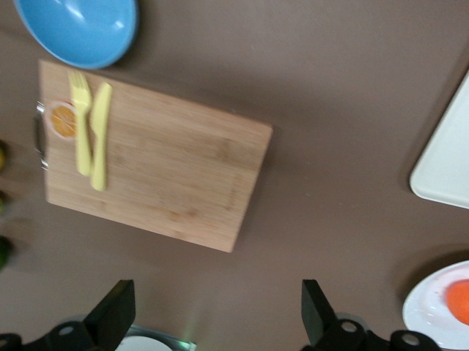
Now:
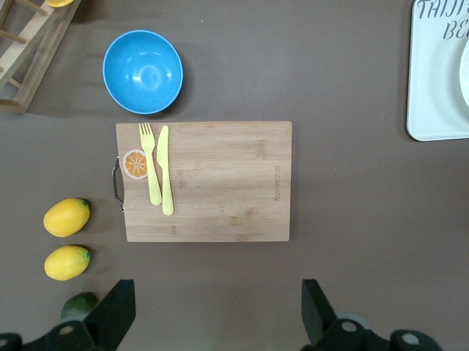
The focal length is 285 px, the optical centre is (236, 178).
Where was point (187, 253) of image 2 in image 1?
[116, 230]
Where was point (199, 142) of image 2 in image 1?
[149, 118]
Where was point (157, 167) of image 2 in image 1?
[91, 132]
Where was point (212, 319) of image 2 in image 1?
hidden
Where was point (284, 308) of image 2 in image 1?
[209, 305]
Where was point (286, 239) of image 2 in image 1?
[228, 250]
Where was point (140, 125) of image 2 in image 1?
[73, 72]
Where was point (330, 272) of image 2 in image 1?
[265, 289]
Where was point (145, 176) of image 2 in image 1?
[74, 139]
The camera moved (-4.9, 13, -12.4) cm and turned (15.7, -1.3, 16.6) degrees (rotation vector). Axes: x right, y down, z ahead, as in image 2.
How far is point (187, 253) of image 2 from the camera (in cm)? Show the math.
Same point in image 1: (116, 230)
Lens distortion: small
With the camera's turn undone = (116, 230) rotated by (-15.7, 1.3, -16.6) degrees = (144, 352)
Shift in y = 352 - 253 = 99 px
Pixels from centre = 352 - 178 = 174 px
Depth = (focal length * move down - pixels from centre * move ahead) / shift = (285 * 13 - 174 * (-12.4)) / 99 = (3705 - (-2157.6)) / 99 = 5862.6 / 99 = 59.2 cm
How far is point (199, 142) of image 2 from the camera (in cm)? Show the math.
Same point in image 1: (149, 118)
Lens distortion: small
With the camera's turn undone = (149, 118) rotated by (-15.7, 1.3, -16.6) degrees = (155, 222)
Shift in y = 222 - 142 = 80 px
Pixels from centre = 222 - 178 = 44 px
Depth = (focal length * move down - pixels from centre * move ahead) / shift = (285 * 13 - 44 * (-12.4)) / 80 = (3705 - (-545.6)) / 80 = 4250.6 / 80 = 53.1 cm
